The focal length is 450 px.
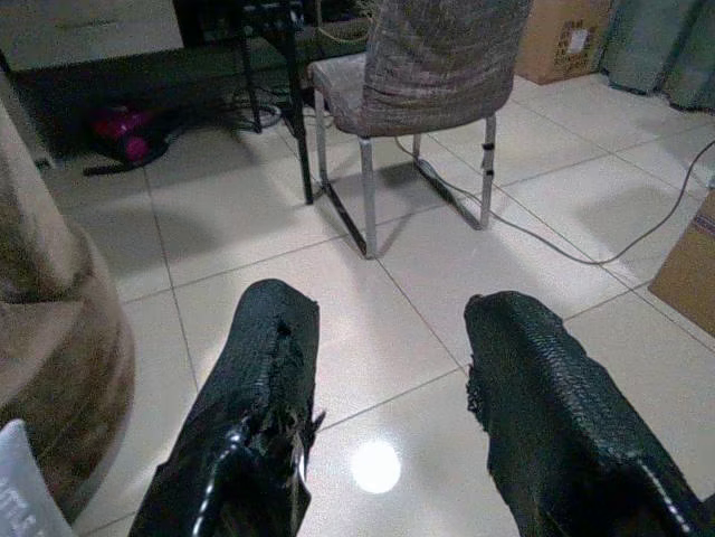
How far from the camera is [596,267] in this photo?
1156 mm

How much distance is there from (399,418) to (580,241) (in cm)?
72.5

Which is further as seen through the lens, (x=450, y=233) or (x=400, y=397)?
(x=450, y=233)

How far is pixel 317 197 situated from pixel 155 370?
69.5 centimetres

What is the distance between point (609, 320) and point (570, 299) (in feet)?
0.310

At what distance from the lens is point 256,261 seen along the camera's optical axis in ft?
4.026

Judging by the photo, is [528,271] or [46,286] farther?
[528,271]

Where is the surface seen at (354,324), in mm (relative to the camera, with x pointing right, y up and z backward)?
(-7, -141, -1059)

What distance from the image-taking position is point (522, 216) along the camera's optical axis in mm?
1319

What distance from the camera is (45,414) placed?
0.651 m

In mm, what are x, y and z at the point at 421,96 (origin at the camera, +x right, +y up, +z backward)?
(133, 348, -940)

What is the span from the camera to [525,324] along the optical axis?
7.9 centimetres

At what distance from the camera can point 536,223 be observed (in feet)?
4.249

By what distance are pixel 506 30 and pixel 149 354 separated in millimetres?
1018

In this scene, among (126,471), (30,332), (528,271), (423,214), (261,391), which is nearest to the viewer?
(261,391)

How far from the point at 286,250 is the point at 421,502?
0.722 meters

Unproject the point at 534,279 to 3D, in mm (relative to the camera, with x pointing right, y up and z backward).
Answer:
(444, -37, -1138)

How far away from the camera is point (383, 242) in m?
1.263

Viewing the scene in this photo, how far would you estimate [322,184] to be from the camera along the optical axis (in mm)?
1430

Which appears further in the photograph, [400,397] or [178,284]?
[178,284]

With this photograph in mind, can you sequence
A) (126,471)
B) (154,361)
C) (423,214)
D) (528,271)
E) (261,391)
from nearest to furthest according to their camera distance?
(261,391) → (126,471) → (154,361) → (528,271) → (423,214)

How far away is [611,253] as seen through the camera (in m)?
1.191

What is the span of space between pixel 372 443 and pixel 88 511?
513 millimetres
